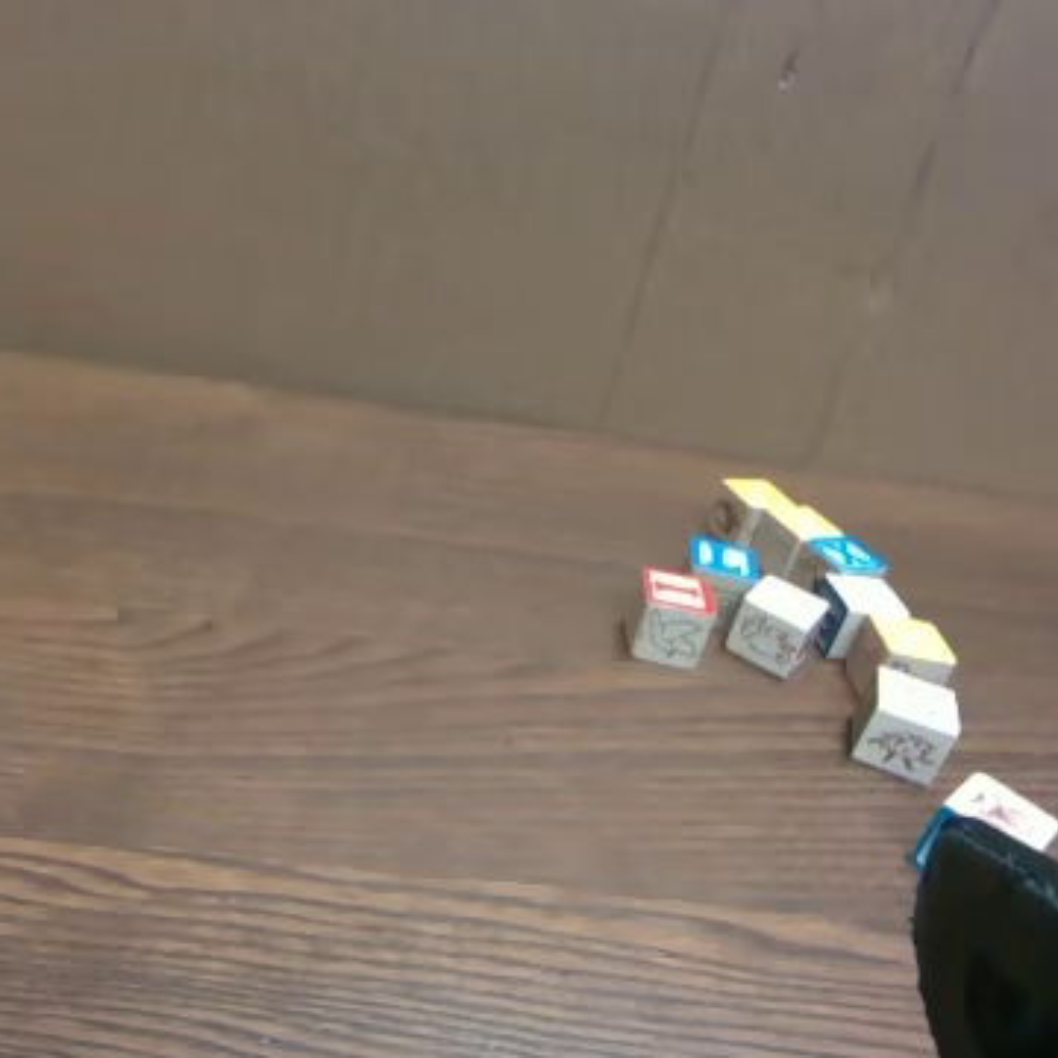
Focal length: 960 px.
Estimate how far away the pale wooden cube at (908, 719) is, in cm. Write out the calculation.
True size ≈ 4.0 cm
Edge pixels: (887, 772), (925, 680)
Size in the image = √((925 - 887)² + (772 - 680)²) = 100 px
Distance from the camera = focal length × true size / size in the image = 960 × 4.0 / 100 = 38.4 cm
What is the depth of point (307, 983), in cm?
26.3
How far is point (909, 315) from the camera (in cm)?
59.6
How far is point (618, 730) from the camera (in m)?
0.375
